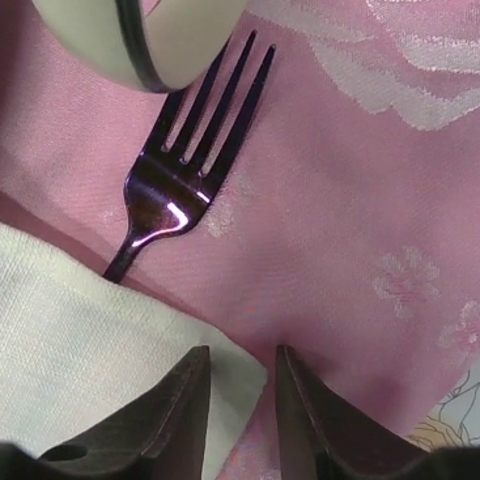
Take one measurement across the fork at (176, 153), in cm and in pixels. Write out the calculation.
True span: about 2.4 cm
Edges: (147, 138), (225, 178)
Apparent span = sqrt((225 - 147)^2 + (178 - 138)^2) = 88 px
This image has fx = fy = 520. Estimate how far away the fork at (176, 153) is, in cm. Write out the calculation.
Depth = focal length * true span / apparent span = 520 * 2.4 / 88 = 14.2 cm
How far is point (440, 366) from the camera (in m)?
0.133
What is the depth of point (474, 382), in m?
0.146
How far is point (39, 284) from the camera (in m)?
0.149
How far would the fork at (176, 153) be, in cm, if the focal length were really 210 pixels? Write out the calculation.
Depth = focal length * true span / apparent span = 210 * 2.4 / 88 = 5.7 cm
